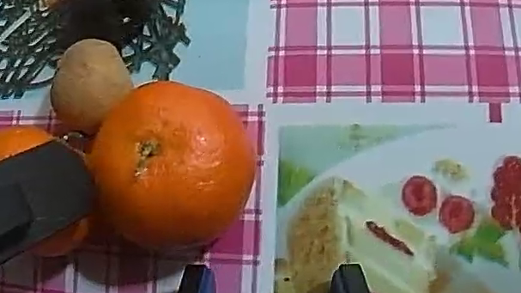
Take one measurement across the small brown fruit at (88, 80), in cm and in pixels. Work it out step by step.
Real size ~ 2.4 cm
Endpoints: (57, 117), (117, 49)
Apparent size = sqrt((117 - 57)**2 + (117 - 49)**2) = 91 px
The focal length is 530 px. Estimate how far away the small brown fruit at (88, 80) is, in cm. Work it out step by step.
Distance from the camera = focal length * real size / apparent size = 530 * 2.4 / 91 = 14.0 cm
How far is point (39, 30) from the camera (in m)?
0.163
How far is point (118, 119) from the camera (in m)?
0.116
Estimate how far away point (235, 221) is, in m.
0.124
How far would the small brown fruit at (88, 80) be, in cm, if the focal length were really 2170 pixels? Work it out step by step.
Distance from the camera = focal length * real size / apparent size = 2170 * 2.4 / 91 = 57.2 cm
